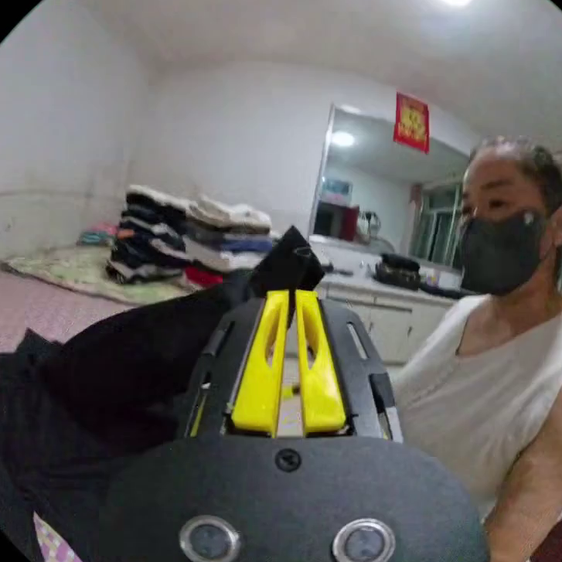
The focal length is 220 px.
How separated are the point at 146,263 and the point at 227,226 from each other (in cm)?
45.5

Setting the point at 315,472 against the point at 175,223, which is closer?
the point at 315,472

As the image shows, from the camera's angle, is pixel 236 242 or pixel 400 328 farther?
pixel 400 328

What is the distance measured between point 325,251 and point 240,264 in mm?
1173

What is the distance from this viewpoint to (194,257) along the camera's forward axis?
90.4 centimetres

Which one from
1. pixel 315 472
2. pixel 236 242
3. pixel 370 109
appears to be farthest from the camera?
pixel 370 109

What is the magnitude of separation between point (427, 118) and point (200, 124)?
2208mm

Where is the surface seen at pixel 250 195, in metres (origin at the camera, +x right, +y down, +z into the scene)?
(-0.275, -0.755, 1.860)

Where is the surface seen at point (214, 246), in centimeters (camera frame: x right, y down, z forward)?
(-25.8, -13.2, 82.2)

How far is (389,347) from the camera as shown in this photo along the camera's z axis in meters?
1.731

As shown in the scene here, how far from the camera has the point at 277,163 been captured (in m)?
1.791

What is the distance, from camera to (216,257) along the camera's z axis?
2.722 feet

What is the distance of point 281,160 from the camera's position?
178.6cm

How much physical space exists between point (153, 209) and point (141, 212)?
0.064 m

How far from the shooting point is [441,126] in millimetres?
1576

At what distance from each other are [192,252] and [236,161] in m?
1.292

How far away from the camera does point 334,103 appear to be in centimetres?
161.1

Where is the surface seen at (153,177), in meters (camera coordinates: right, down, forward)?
(-1.245, -1.003, 1.789)

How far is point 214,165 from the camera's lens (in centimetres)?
178.5

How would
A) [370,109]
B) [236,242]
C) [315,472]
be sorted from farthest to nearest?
[370,109] → [236,242] → [315,472]

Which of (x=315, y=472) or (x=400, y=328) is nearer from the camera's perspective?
(x=315, y=472)

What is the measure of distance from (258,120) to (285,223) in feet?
3.310

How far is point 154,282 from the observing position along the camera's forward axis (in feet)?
3.025
